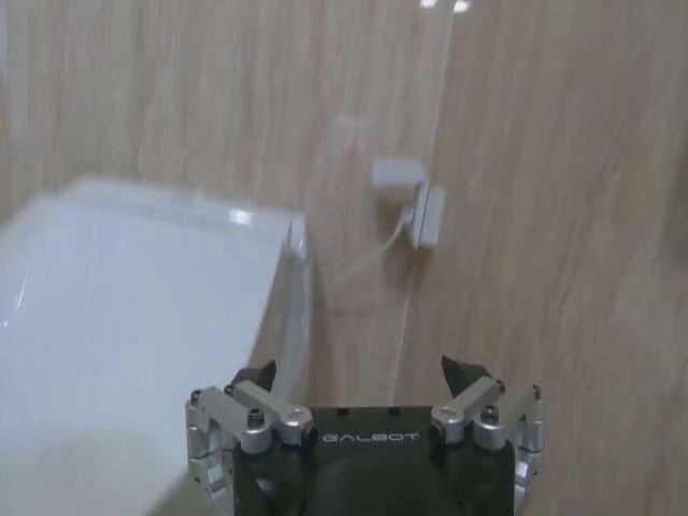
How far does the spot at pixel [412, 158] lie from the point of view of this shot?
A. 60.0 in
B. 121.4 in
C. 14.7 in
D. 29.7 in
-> D.
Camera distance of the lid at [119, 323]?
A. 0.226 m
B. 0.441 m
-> B.
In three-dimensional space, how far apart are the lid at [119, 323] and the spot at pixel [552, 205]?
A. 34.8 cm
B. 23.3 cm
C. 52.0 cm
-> C.
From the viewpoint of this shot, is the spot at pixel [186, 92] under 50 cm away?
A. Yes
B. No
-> B.
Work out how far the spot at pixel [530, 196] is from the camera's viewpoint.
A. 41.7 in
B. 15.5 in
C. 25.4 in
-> B.
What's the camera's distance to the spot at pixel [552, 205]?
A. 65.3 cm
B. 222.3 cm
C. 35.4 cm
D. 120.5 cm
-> C.
